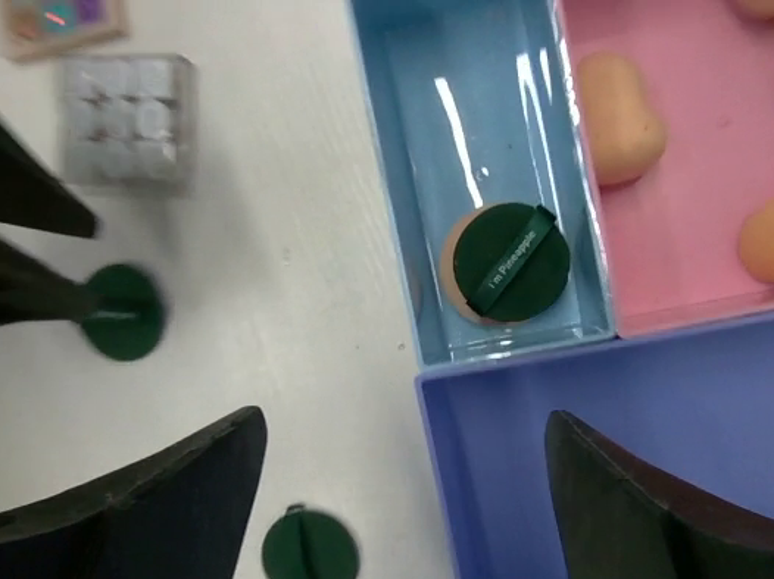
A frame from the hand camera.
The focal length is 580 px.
To spot the dark green round compact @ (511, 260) near the end of an edge-to-edge sweep of the photo, should the sweep begin at the left or right edge?
a) left b) right
Answer:
a
If a pan meant to centre the dark green round compact went the wrong way, which edge of the view would the dark green round compact drift toward, left or right?
a) right b) left
Answer:
a
